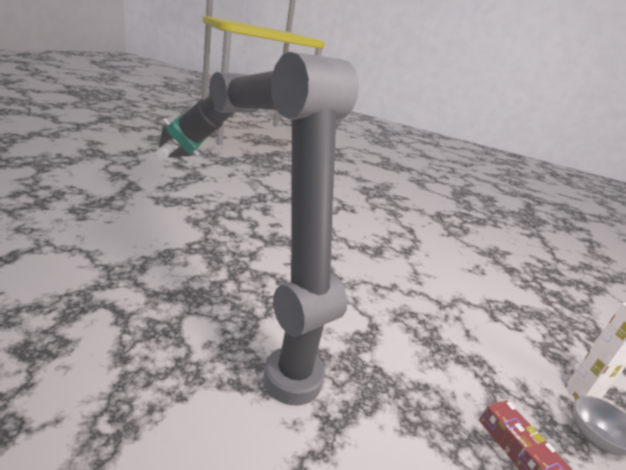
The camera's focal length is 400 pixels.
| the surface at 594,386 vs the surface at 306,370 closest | surface at 306,370 |
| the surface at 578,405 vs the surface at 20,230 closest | surface at 578,405 |
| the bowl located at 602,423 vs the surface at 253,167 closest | bowl located at 602,423 |
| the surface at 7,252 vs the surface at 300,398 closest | surface at 300,398 |
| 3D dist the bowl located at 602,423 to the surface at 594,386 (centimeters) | 5.9 |
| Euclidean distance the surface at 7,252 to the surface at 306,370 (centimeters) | 66.0 |
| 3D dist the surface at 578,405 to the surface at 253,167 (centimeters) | 119.5 |
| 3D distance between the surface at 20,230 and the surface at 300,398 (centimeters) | 72.9 |
